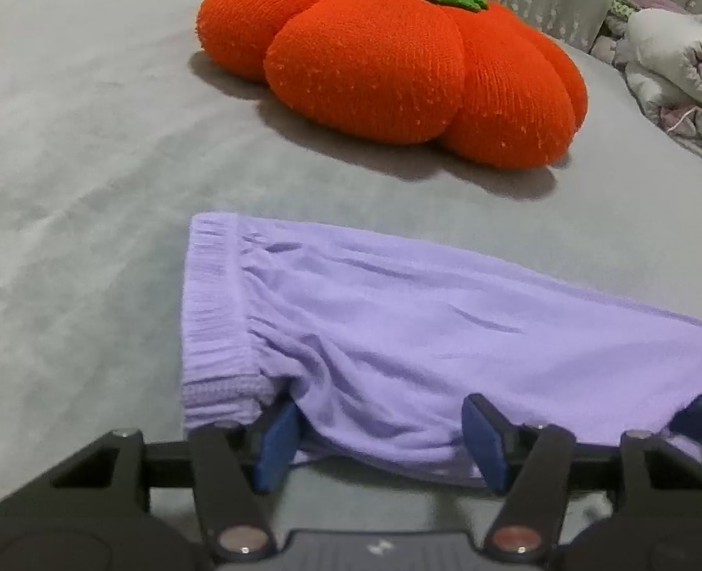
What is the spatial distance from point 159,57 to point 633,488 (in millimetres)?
431

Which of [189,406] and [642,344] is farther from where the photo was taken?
[642,344]

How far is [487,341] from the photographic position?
201 mm

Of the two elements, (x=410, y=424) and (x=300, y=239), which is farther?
(x=300, y=239)

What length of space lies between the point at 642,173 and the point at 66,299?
590mm

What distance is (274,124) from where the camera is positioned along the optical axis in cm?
31.0

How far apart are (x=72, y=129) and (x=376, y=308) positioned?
0.23m

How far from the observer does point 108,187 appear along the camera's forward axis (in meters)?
0.22

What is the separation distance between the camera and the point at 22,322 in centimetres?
15.7

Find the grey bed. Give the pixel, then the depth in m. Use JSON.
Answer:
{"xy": [40, 151], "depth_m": 0.231}

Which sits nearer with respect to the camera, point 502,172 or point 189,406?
point 189,406

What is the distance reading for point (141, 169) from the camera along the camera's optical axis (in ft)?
0.79

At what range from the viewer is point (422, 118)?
0.29m

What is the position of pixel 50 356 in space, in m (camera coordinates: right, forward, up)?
(-0.116, 0.152, -0.027)

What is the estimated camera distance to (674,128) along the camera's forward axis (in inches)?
27.78

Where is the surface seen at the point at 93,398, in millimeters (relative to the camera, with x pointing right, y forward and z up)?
(-94, 147, -40)

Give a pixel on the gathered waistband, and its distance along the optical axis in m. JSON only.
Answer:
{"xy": [216, 320], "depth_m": 0.150}

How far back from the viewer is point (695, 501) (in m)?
0.06

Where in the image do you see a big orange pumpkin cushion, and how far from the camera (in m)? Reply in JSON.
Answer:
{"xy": [397, 57], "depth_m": 0.270}

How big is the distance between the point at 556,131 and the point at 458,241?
0.13 meters
